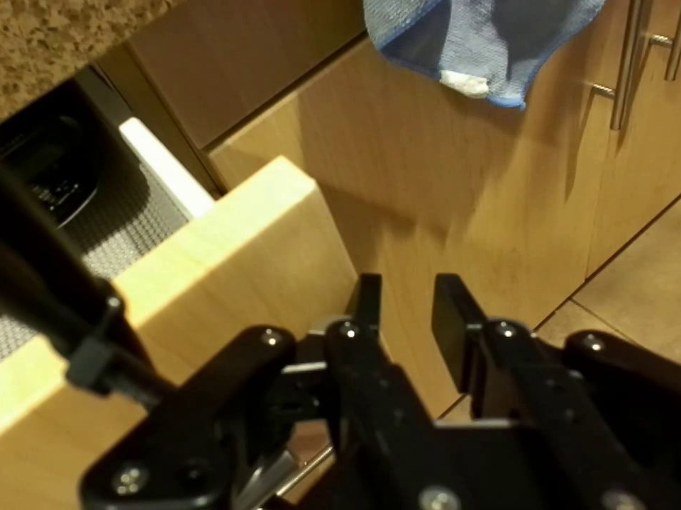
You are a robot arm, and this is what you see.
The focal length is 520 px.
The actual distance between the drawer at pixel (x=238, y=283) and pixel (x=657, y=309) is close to 1005mm.
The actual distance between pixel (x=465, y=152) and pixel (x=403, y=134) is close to 90mm.
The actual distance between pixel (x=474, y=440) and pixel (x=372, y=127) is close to 308mm.
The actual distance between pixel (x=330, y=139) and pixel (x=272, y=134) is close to 49mm.
